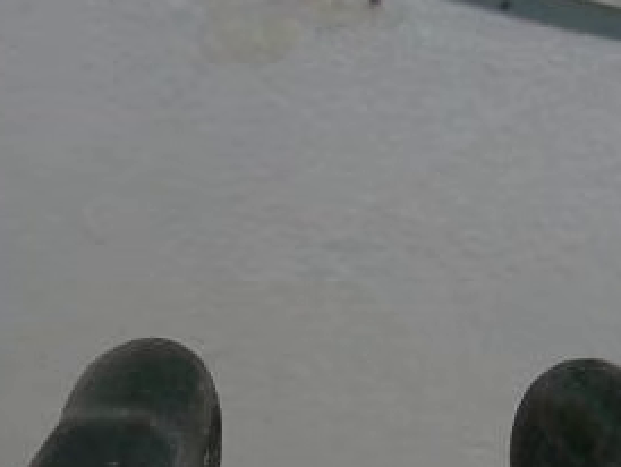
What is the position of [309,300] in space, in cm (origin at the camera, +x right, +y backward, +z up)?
(-0.1, -45.6, -3.3)

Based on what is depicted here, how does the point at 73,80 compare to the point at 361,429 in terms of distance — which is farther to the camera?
the point at 361,429

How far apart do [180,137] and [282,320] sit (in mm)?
105

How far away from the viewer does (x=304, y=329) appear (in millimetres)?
463

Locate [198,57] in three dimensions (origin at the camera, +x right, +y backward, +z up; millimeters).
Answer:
(-48, -405, 75)

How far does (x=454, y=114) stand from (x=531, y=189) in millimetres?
53

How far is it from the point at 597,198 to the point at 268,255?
157mm

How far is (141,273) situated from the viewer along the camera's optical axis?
0.448m

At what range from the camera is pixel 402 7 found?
0.398 meters

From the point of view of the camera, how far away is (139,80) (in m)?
0.408

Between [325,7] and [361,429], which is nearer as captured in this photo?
[325,7]

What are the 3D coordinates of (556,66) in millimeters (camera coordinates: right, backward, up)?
(107, -411, 72)

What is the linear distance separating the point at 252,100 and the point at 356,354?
14.1cm

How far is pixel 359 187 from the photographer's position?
43.3cm

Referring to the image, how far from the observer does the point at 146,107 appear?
16.29 inches

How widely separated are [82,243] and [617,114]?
253mm

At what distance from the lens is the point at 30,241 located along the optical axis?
439 mm

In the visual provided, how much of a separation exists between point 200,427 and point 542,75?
35.0 cm

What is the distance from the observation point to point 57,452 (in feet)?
0.234

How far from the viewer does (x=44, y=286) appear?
17.70 inches
